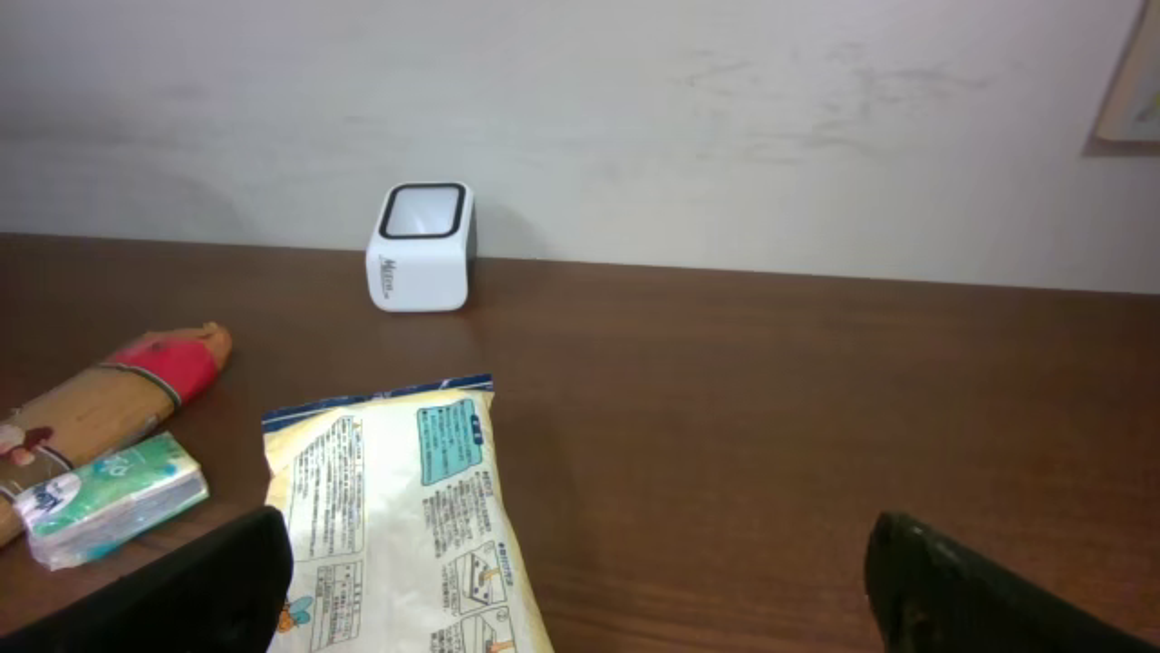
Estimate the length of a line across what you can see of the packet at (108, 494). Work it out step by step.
Physical size ≈ 4.6 cm
Endpoints: (95, 460), (127, 539)
Size in the image = √((127 − 95)² + (539 − 460)²) = 85 px
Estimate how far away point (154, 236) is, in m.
0.73
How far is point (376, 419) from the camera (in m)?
0.34
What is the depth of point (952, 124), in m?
0.52
